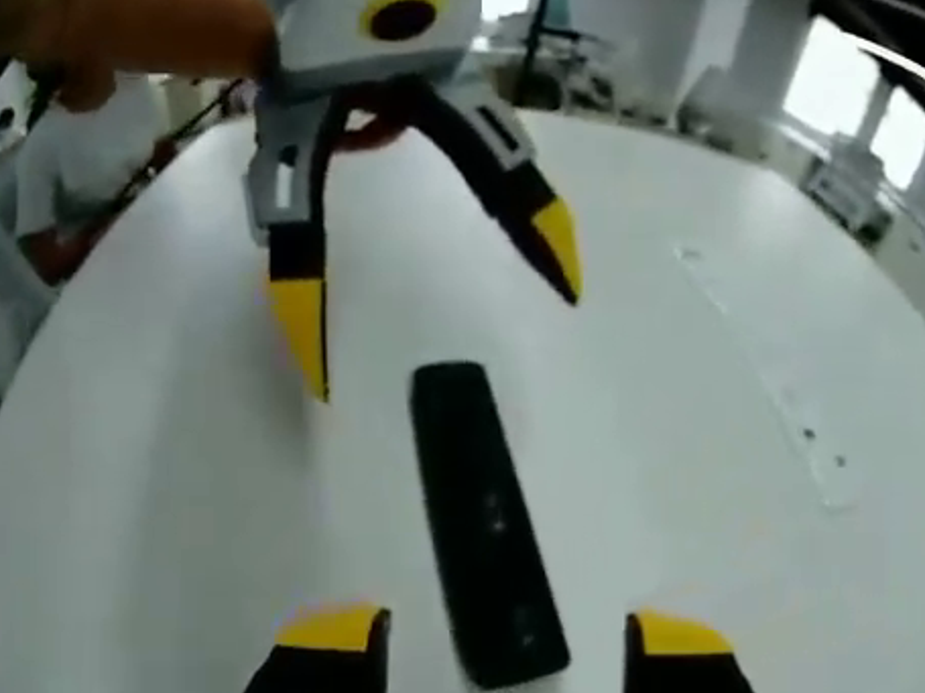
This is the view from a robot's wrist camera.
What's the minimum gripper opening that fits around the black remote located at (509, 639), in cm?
about 3.9 cm
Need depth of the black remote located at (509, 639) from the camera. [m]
about 0.140 m
